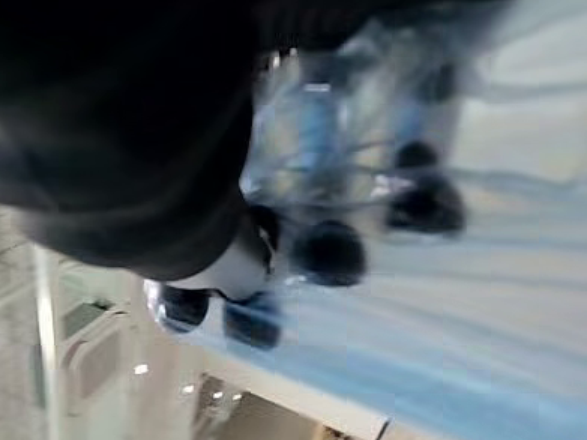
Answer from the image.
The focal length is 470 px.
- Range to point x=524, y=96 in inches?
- 8.4 in.
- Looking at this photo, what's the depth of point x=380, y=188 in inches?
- 8.4 in.
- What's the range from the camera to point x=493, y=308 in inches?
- 8.4 in.
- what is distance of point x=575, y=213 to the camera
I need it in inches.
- 8.3 in.
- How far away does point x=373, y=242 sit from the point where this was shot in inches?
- 8.2 in.
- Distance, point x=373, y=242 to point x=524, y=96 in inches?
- 3.2 in.
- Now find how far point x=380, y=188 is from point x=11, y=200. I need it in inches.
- 6.8 in.
